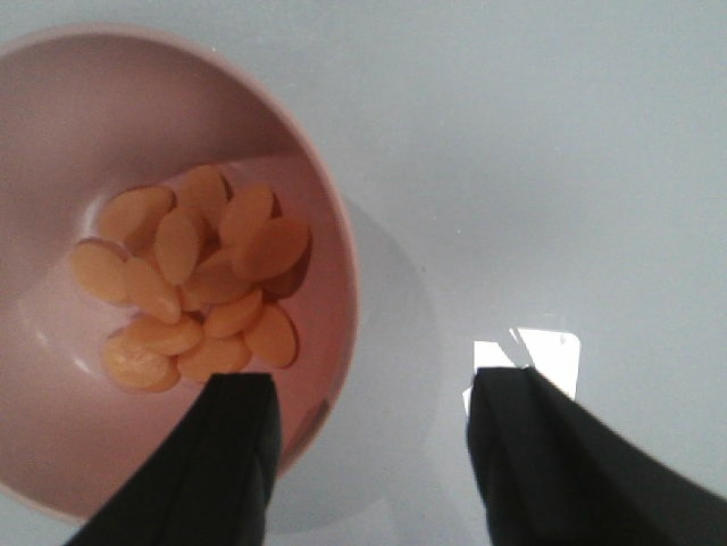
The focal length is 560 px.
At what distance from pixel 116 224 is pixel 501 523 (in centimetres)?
16.6

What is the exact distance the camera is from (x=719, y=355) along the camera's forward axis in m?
0.19

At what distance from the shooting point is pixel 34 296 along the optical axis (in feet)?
0.66

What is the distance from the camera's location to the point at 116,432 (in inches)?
7.47

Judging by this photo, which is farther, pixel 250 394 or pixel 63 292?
pixel 63 292

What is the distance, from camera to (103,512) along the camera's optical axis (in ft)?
0.24

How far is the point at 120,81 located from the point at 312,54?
6.5 centimetres

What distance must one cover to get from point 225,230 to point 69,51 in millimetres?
68

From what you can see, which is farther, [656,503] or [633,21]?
[633,21]

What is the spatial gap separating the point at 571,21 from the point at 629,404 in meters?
0.13

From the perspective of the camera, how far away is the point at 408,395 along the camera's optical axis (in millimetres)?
203

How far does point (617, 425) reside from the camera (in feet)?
0.64

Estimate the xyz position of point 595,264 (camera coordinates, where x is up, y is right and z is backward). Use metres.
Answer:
(-0.002, 0.081, -0.193)

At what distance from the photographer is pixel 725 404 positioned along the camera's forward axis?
19.2 centimetres

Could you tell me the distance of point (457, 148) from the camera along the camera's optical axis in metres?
0.20

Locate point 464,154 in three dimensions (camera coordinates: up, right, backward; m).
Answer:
(0.037, 0.036, -0.195)

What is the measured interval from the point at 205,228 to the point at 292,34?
0.245ft

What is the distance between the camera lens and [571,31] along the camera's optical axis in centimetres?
18.8

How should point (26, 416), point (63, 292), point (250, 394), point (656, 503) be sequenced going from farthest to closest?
1. point (63, 292)
2. point (26, 416)
3. point (250, 394)
4. point (656, 503)

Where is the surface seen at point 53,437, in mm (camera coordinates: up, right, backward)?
(-57, -99, -181)

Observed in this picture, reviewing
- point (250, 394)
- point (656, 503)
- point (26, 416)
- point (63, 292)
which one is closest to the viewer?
point (656, 503)

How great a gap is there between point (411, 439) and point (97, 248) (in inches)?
5.23

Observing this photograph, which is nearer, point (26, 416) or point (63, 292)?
point (26, 416)
